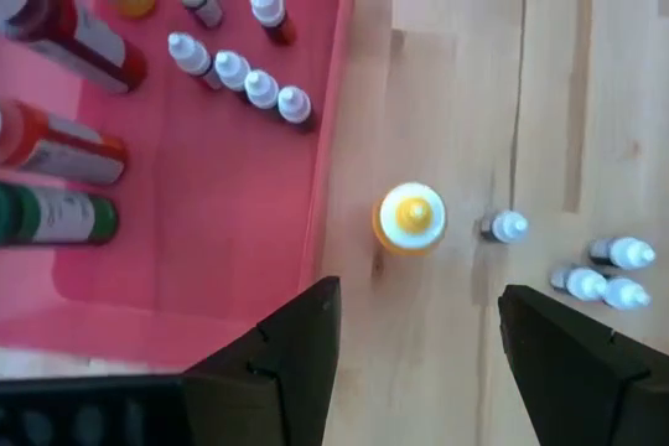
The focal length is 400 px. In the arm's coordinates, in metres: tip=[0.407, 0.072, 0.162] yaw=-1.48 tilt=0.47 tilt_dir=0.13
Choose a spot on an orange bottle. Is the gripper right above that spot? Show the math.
Orange bottle: at (45, 144)
Going straight down, the gripper lands at: (410, 284)
Offset right in the picture ≈ -0.180 m
Offset up in the picture ≈ 0.070 m
Picture right, in the arm's axes = (cos(yaw), sin(yaw)) = (cos(-1.48), sin(-1.48)) = (0.091, -0.996)
Picture up, in the arm's axes = (-sin(yaw), cos(yaw)) = (0.996, 0.091)
Move = offset right × picture right + offset up × picture up = -0.180 × (0.091, -0.996) + 0.070 × (0.996, 0.091) = (0.053, 0.186) m
Target = tip + move = (0.407, 0.072) + (0.053, 0.186) = (0.460, 0.258) m
Distance to move = √(0.053² + 0.186²) = 0.193 m
Lined up (within 0.02 m)? 0.193 ≥ 0.02, so no
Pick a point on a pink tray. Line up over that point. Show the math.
Pink tray: at (146, 299)
Going straight down, the gripper lands at: (410, 284)
Offset right in the picture ≈ -0.170 m
Offset up in the picture ≈ -0.010 m
Picture right, in the arm's axes = (cos(yaw), sin(yaw)) = (cos(-1.48), sin(-1.48)) = (0.091, -0.996)
Picture up, in the arm's axes = (-sin(yaw), cos(yaw)) = (0.996, 0.091)
Move = offset right × picture right + offset up × picture up = -0.170 × (0.091, -0.996) + (-0.010) × (0.996, 0.091) = (-0.025, 0.168) m
Target = tip + move = (0.407, 0.072) + (-0.025, 0.168) = (0.382, 0.240) m
Distance to move = √((-0.025)² + 0.168²) = 0.170 m
Lined up before moving (within 0.02 m)? 0.170 ≥ 0.02, so no
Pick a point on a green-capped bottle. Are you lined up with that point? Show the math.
Green-capped bottle: at (40, 216)
Going straight down, the gripper lands at: (410, 284)
Offset right in the picture ≈ -0.188 m
Offset up in the picture ≈ 0.035 m
Picture right, in the arm's axes = (cos(yaw), sin(yaw)) = (cos(-1.48), sin(-1.48)) = (0.091, -0.996)
Picture up, in the arm's axes = (-sin(yaw), cos(yaw)) = (0.996, 0.091)
Move = offset right × picture right + offset up × picture up = -0.188 × (0.091, -0.996) + 0.035 × (0.996, 0.091) = (0.018, 0.190) m
Target = tip + move = (0.407, 0.072) + (0.018, 0.190) = (0.425, 0.262) m
Distance to move = √(0.018² + 0.190²) = 0.191 m
Lined up (within 0.02 m)? 0.191 ≥ 0.02, so no
